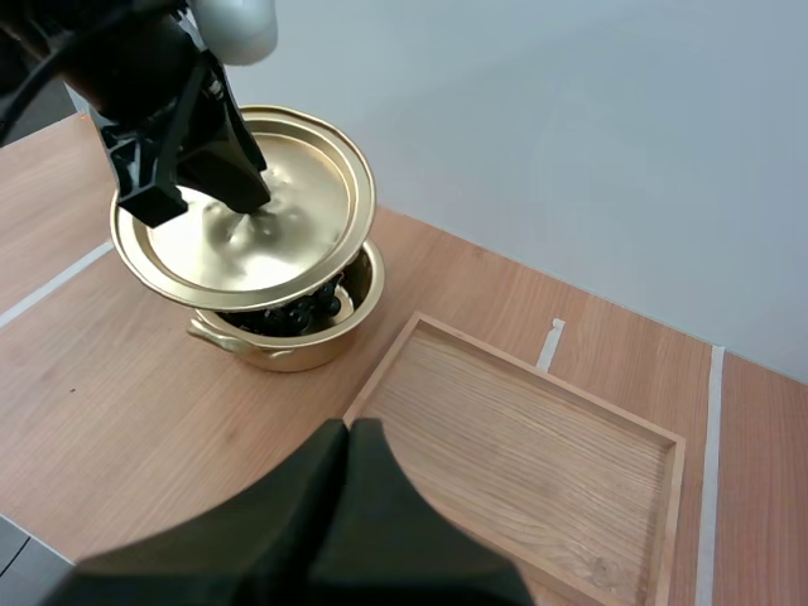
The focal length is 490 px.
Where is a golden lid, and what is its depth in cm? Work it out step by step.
Pixel: (222, 259)
Edge pixels: (151, 288), (355, 145)
Size in pixels = sqrt((355 - 151)**2 + (288 - 145)**2) = 249 px
Physical size ~ 17.0 cm
Depth = focal length * physical size / size in pixels = 490 * 17.0 / 249 = 33.5 cm
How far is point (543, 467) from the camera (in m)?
0.393
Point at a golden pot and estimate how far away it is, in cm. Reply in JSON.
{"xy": [304, 352], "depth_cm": 39.7}
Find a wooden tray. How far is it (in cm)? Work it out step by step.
Pixel: (559, 479)
Edge pixels: (356, 400), (673, 550)
Size in pixels = sqrt((673 - 356)**2 + (550 - 400)**2) = 351 px
Physical size ~ 25.8 cm
Depth = focal length * physical size / size in pixels = 490 * 25.8 / 351 = 36.0 cm
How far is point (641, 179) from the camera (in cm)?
43.2
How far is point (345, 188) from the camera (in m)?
0.352
